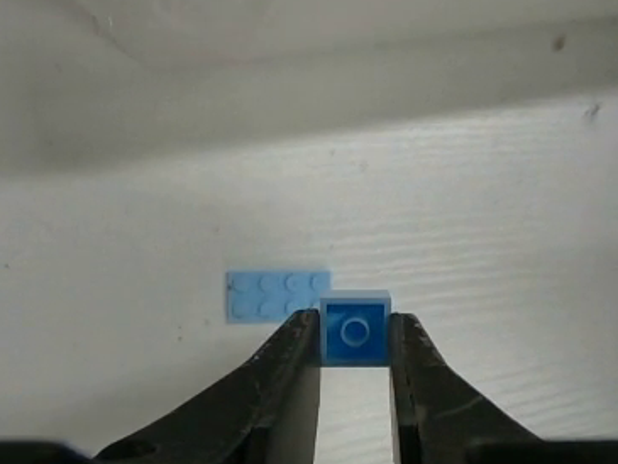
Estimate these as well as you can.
[request] how far away is the flat light-blue lego at pixel (276,295) from the camera in this shot
(Unit: cm) Answer in a sentence.
[reply] I'd estimate 20.8 cm.
[request] Tell me the distance from the camera to the small blue lego at pixel (354,331). (Unit: cm) Tell me briefly.
[reply] 14.5 cm.
[request] I'd like the distance from the camera to the surface at (439,398). (Unit: cm) Tell me briefly.
[reply] Estimated at 9.0 cm.
[request] i need the depth for the surface at (356,138)
(Unit: cm) Tell me briefly.
[reply] Maybe 21.5 cm.
[request] I'd like to know the distance between the flat light-blue lego at pixel (276,295) and the small blue lego at pixel (354,331). (Unit: cm) Tell me briefly.
[reply] 6.6 cm or so.
[request] Let me know the depth of the surface at (476,188). (Unit: cm) Tell me briefly.
[reply] Somewhere near 22.0 cm.
